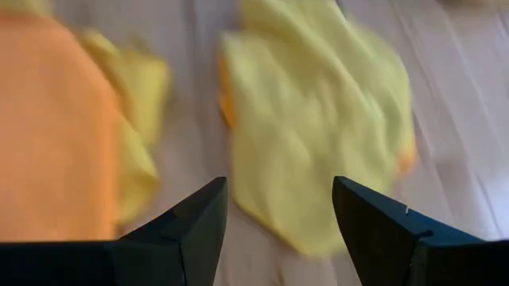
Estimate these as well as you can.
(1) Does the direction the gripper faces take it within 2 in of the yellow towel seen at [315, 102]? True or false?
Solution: true
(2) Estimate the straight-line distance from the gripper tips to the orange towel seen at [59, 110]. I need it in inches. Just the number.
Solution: 6.4
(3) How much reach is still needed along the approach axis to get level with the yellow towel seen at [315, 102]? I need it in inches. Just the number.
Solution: 4.0
